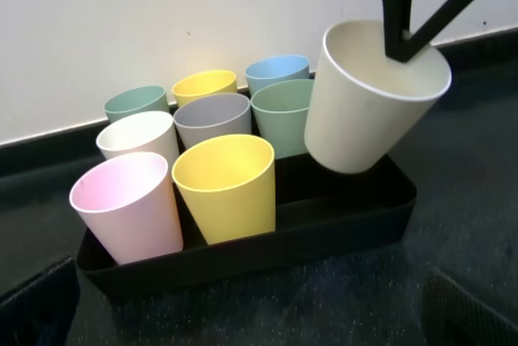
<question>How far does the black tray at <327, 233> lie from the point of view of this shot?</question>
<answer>265 mm</answer>
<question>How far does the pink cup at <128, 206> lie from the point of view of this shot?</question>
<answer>246 mm</answer>
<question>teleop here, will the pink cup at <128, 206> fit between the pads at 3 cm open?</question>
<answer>no</answer>
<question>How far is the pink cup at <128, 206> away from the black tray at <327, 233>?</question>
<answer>144 mm</answer>
